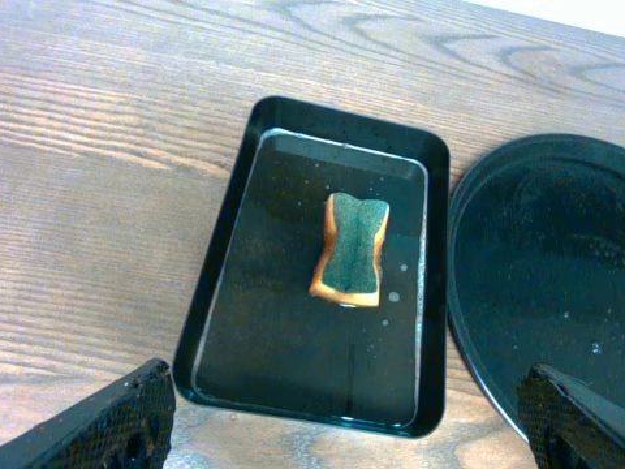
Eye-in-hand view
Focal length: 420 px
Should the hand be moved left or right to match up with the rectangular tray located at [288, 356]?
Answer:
left
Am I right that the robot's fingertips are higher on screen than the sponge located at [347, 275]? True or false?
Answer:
false
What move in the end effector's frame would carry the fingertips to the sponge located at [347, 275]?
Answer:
1 mm to the left, 103 mm down and 215 mm forward
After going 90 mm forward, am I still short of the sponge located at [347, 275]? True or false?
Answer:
true
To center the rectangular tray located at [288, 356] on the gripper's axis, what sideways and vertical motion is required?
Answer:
45 mm to the left and 154 mm down
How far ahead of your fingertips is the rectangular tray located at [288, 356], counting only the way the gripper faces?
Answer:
around 179 mm
